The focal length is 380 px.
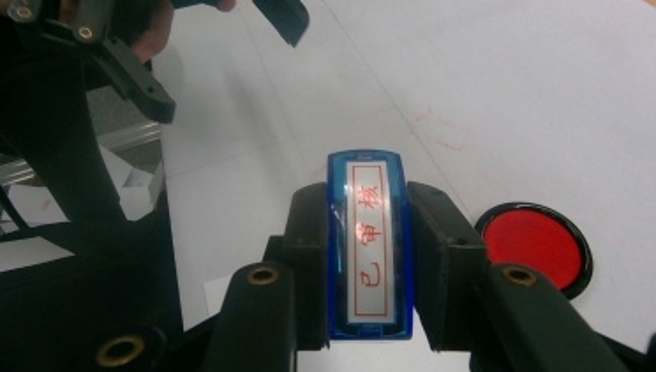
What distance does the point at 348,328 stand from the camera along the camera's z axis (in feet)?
0.27

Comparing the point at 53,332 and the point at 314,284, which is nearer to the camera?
the point at 314,284

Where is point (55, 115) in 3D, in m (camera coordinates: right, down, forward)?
(-0.258, -0.067, 0.364)

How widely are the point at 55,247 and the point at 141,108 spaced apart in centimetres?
22.8

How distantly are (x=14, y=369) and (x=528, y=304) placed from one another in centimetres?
28.2

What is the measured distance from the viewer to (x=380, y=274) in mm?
82

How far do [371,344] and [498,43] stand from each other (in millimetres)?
310

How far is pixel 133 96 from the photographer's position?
17.6 centimetres

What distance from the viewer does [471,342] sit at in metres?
0.07

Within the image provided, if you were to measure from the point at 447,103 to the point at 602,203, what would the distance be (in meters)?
0.14

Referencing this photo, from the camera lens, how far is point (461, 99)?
330 mm

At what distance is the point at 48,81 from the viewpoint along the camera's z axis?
1.112 ft

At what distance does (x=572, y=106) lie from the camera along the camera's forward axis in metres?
0.32

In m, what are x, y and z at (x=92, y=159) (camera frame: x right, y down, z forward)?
(-0.260, -0.029, 0.425)

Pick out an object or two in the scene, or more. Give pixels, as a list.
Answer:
- blue stamp [369,247]

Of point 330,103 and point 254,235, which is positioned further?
point 330,103

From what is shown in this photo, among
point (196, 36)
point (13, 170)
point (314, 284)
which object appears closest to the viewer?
point (314, 284)

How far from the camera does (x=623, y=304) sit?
0.22 m
